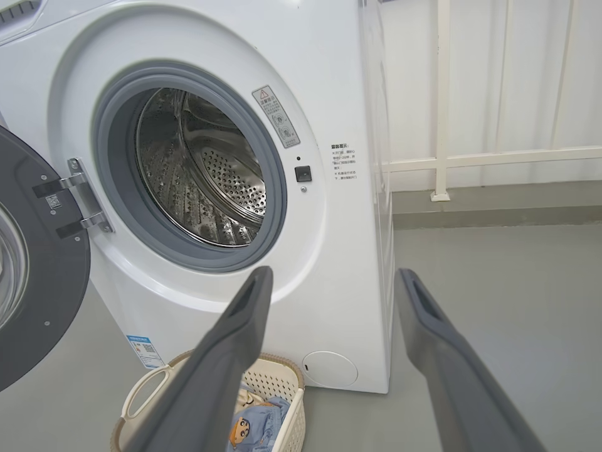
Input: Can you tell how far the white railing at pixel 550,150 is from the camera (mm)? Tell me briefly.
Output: Estimated at 944 mm.
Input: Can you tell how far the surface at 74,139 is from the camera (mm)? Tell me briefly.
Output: Estimated at 499 mm.
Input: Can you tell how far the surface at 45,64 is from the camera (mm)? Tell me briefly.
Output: Estimated at 438 mm.
